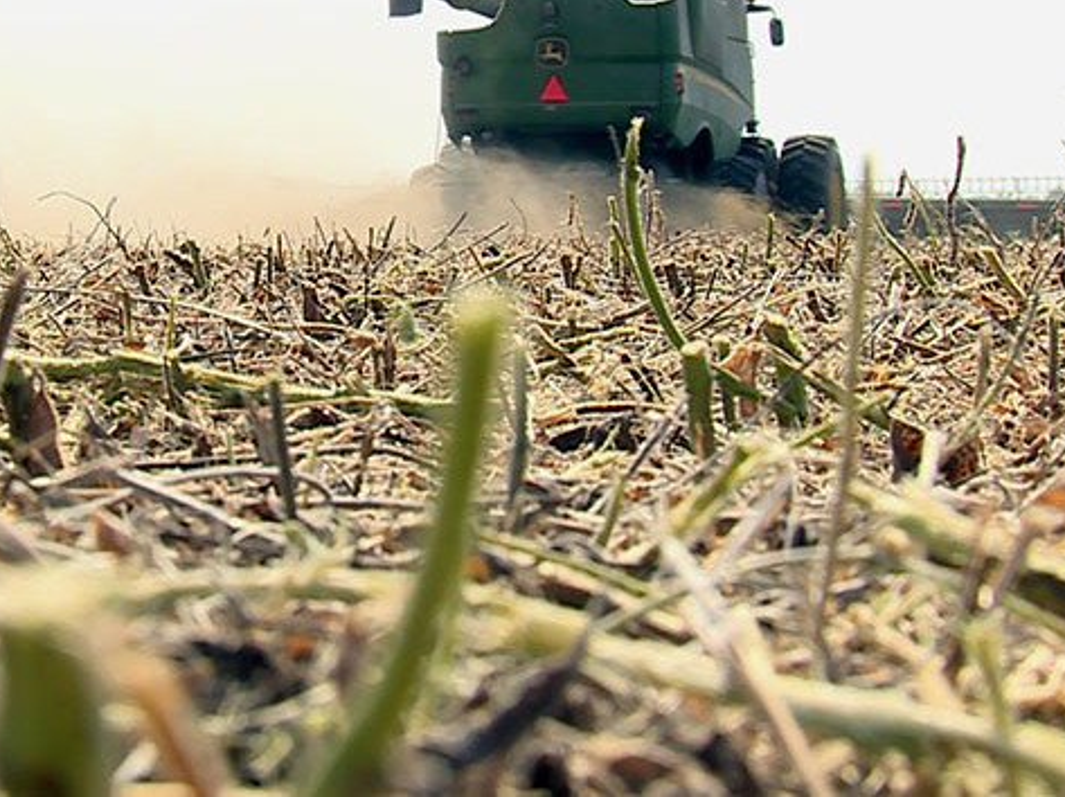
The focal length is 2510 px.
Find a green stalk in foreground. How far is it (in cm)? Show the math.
Position in the image: (642, 242)
Edges: (631, 120), (674, 347)
Size in pixels = √((674 − 631)² + (347 − 120)²) = 231 px
Physical size ≈ 16.0 cm
Distance = focal length × physical size / size in pixels = 2510 × 16.0 / 231 = 173.9 cm
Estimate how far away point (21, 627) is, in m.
1.458
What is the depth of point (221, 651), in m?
1.535
